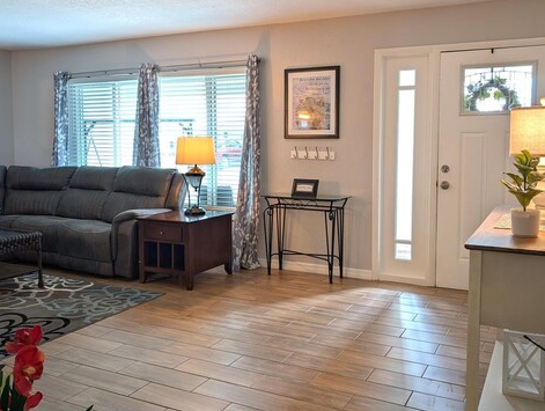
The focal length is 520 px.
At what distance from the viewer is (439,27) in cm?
434

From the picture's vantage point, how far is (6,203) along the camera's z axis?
6085 mm

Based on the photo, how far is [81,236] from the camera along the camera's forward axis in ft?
16.2

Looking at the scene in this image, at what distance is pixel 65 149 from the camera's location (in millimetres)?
6399

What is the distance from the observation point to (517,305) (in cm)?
186

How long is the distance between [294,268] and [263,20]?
242 centimetres

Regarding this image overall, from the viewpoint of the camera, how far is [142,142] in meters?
5.75

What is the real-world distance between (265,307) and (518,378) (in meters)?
1.95

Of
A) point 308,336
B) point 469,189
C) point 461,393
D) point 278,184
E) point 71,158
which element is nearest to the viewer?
point 461,393

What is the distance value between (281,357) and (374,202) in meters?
2.08

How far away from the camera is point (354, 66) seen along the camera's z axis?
15.5ft

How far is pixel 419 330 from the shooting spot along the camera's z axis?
3.50 m

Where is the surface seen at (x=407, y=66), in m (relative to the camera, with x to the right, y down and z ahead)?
(1.20, -1.23, 4.54)

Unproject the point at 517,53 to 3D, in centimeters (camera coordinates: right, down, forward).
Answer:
(196, -121, 405)

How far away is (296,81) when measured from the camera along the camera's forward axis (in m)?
4.99

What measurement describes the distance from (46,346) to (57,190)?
3.08 m

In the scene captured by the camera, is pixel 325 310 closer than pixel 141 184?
Yes

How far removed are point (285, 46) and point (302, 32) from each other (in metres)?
0.22

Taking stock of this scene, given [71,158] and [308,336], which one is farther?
[71,158]

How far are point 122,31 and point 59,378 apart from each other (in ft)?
12.6

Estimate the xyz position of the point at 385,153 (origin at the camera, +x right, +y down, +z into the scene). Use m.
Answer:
(1.03, -0.48, 4.69)

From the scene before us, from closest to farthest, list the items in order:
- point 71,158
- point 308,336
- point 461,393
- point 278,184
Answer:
point 461,393 → point 308,336 → point 278,184 → point 71,158

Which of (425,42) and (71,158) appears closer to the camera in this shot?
(425,42)
